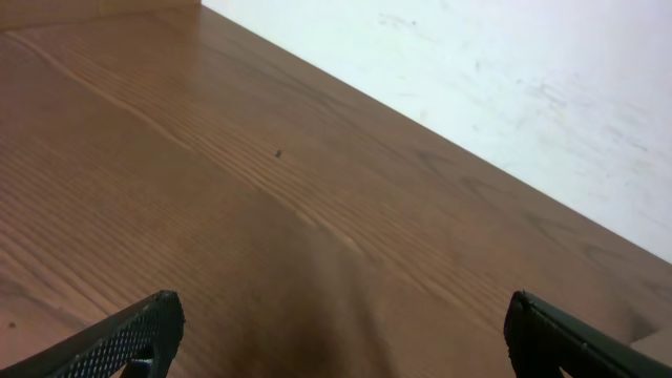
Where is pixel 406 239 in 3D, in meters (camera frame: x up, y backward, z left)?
(-0.059, -0.401, -0.081)

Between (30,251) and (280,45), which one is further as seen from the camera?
(280,45)

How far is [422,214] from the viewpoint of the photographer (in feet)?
1.461

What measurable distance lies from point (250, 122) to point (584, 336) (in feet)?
1.453

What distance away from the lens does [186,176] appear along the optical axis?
14.00 inches

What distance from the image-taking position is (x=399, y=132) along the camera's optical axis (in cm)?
58.0

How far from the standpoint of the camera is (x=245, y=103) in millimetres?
485

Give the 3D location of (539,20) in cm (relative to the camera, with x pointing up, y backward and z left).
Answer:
(24.3, -48.5, -28.9)

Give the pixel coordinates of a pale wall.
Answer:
[504,84]

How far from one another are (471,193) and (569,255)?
0.539ft

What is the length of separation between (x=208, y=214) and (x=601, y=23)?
56.3 cm

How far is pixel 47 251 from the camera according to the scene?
10.14 inches

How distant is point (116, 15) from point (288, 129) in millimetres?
350

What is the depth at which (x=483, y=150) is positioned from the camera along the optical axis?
0.611 m

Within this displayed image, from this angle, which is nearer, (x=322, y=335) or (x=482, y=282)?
(x=322, y=335)

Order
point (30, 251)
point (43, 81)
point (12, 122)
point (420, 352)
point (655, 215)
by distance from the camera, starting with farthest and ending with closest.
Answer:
point (655, 215) > point (43, 81) > point (12, 122) > point (420, 352) > point (30, 251)

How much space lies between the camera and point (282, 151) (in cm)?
43.9

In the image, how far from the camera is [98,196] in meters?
0.304
